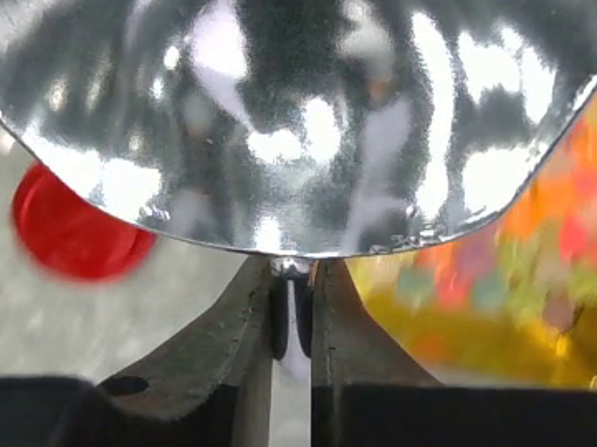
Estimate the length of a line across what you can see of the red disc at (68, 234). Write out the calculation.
Real span ≈ 6.0 cm
Edge pixels: (12, 199), (129, 272)
Span in pixels = √((129 - 12)² + (272 - 199)²) = 138 px
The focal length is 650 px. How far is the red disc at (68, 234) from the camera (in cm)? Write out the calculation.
Depth = focal length · real span / span in pixels = 650 · 6.0 / 138 = 28.3 cm
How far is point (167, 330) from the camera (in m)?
0.322
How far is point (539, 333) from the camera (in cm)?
33.2
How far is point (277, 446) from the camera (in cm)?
35.0
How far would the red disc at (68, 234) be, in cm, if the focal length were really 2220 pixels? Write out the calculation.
Depth = focal length · real span / span in pixels = 2220 · 6.0 / 138 = 96.5 cm
